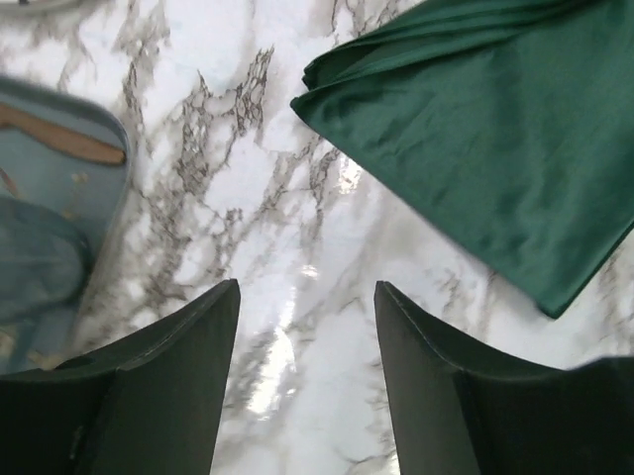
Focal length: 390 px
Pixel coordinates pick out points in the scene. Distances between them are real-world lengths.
Determine the distance from the spot at pixel column 536, row 252 to the spot at pixel column 216, row 231. Round it.
Answer:
22 centimetres
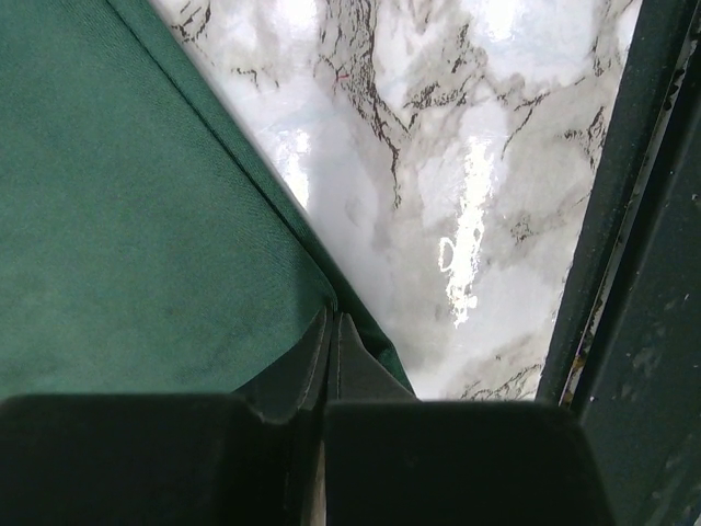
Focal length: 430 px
Determine the distance from the spot at pixel column 133, row 56 to the spot at pixel column 392, row 247. Round it.
Answer:
10 centimetres
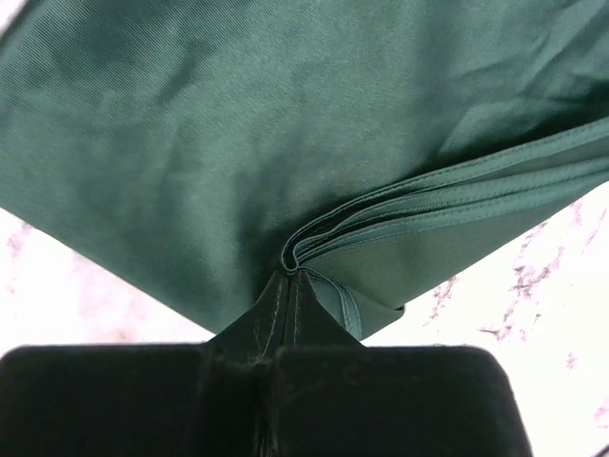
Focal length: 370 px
Determine the distance from the spot at pixel column 529, row 302 to the spot at pixel column 219, row 342. Round it.
Answer:
20 centimetres
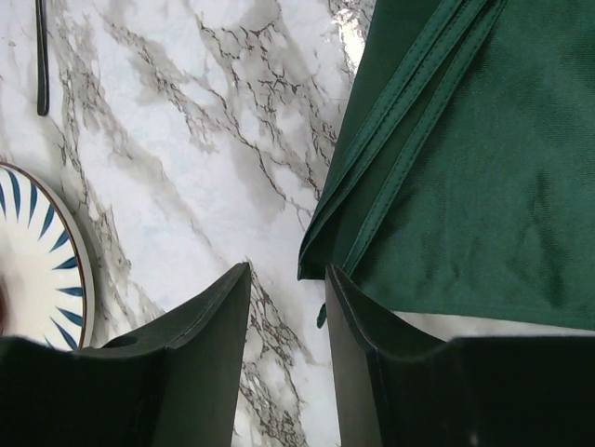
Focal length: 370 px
Determine the distance from the spot at pixel column 439, row 144 to the spot at pixel column 357, row 51. Round it.
Answer:
7 centimetres
